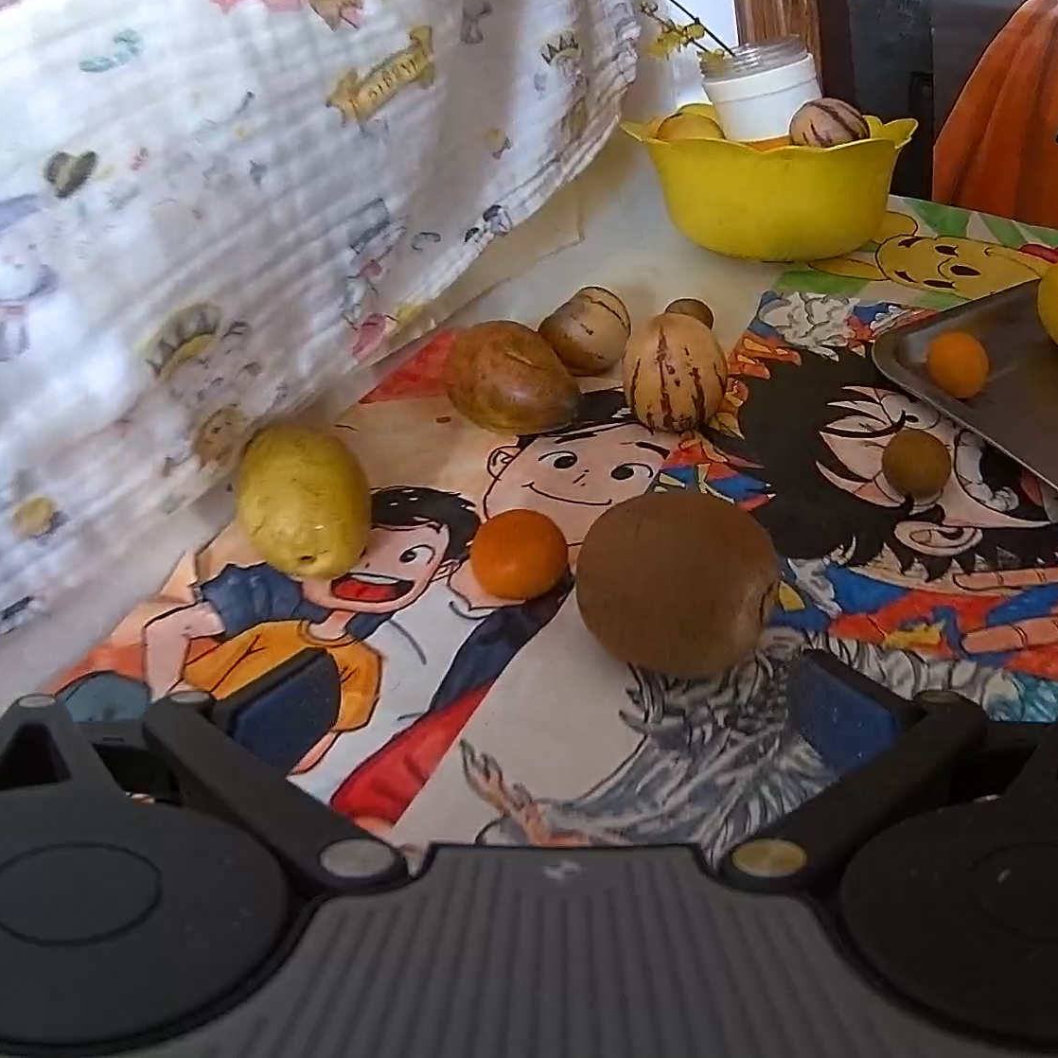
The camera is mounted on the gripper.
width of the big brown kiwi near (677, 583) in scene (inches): 2.3
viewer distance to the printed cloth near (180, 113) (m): 0.181
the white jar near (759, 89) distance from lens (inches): 15.9
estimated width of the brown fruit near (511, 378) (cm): 6.6
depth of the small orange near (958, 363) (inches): 11.8
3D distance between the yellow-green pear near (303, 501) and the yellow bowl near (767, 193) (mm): 348
